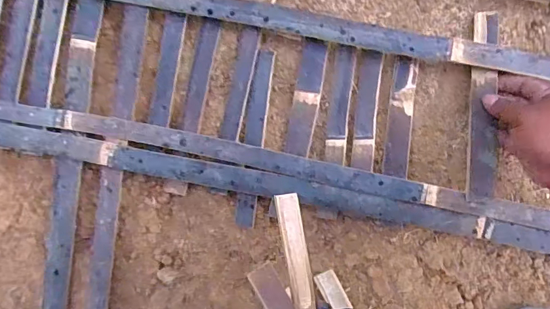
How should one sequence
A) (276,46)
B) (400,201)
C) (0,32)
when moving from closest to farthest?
(400,201), (276,46), (0,32)

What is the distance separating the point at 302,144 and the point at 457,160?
0.613 ft

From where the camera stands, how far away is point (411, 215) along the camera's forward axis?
1.524 feet

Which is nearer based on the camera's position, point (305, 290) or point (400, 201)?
point (305, 290)

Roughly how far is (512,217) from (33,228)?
1.920 feet

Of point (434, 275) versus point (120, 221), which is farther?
point (120, 221)

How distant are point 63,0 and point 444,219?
51.2 cm

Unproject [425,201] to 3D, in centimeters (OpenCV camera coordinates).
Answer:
(16.7, 5.2, 45.3)

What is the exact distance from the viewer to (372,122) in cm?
49.6

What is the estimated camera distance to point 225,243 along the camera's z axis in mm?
550

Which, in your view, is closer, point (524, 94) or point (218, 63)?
point (524, 94)

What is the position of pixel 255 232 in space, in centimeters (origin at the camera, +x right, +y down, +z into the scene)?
(-2.0, 9.6, 53.6)

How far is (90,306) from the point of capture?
565mm

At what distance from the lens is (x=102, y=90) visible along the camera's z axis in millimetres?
579

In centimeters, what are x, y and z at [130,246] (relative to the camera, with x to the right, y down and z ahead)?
(-17.4, 11.5, 57.0)

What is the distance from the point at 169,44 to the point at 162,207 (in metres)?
0.200

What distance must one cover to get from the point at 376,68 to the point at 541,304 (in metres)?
0.342

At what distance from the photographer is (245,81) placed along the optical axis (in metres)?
0.529

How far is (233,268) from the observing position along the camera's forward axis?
54.8 centimetres

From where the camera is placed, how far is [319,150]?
524 mm

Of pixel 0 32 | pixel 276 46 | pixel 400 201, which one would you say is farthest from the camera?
pixel 0 32

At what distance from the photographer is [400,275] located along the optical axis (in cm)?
49.8

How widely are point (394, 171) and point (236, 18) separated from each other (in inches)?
9.84
